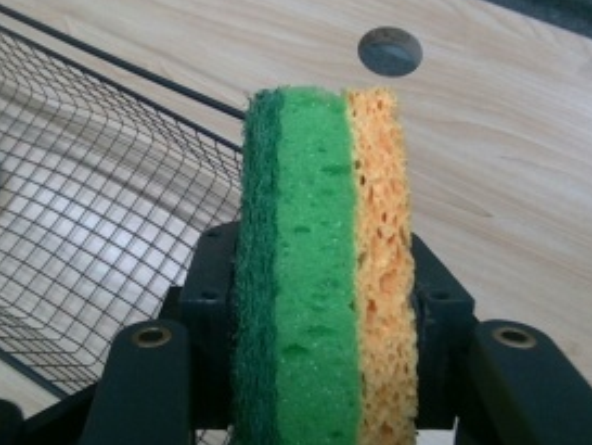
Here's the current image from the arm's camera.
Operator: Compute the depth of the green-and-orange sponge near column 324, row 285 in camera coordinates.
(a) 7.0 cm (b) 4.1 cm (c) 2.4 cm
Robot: a
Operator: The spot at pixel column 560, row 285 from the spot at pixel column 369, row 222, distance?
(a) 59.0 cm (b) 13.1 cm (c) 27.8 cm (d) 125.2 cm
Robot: c
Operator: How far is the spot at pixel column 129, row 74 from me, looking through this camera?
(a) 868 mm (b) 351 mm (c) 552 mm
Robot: b
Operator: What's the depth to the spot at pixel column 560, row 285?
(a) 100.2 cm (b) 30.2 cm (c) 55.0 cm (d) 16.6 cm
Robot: b
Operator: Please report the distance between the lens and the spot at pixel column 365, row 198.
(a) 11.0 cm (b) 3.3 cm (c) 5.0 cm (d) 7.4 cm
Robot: d
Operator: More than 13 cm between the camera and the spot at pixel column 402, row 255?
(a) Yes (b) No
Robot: b
